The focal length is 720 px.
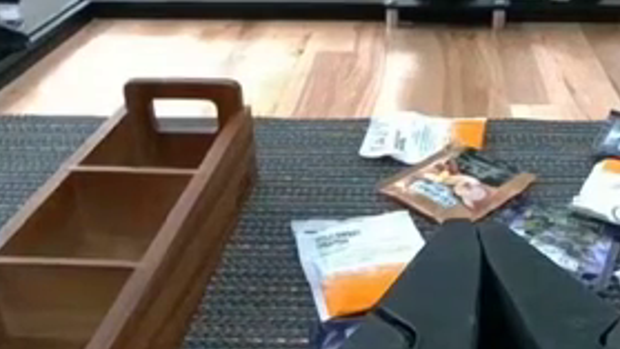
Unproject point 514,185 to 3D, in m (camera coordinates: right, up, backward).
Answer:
(0.126, -0.007, -0.432)

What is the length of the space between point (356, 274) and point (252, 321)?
0.06 m

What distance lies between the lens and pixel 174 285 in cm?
32.9

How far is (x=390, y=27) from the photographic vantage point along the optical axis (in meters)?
0.71

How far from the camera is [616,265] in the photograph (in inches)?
14.03

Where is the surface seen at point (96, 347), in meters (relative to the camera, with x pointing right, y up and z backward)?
(-0.074, -0.061, -0.274)

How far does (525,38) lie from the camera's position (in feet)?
2.18

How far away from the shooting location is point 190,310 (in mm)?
348

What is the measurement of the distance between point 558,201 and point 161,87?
0.24 m

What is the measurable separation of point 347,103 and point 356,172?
110mm

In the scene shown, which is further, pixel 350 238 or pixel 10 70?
pixel 10 70

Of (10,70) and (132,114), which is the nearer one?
(132,114)

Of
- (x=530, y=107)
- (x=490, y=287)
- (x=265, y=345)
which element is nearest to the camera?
(x=490, y=287)

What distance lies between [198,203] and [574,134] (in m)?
0.28

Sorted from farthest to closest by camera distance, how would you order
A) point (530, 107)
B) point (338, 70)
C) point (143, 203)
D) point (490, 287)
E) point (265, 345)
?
point (338, 70) → point (530, 107) → point (143, 203) → point (265, 345) → point (490, 287)

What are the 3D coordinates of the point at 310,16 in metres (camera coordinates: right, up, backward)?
(0.002, 0.166, -0.756)

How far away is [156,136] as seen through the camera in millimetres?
449

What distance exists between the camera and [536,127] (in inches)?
19.76

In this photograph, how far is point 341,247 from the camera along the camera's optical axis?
0.39 m

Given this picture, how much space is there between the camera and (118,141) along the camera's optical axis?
0.42 metres

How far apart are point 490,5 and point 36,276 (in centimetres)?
52.6

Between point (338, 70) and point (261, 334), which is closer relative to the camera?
point (261, 334)

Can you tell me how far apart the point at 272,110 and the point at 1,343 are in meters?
0.28
